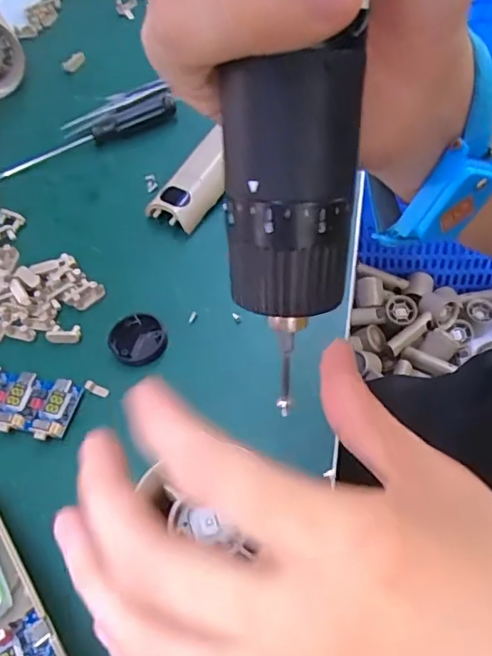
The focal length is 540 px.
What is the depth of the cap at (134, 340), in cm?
29.3
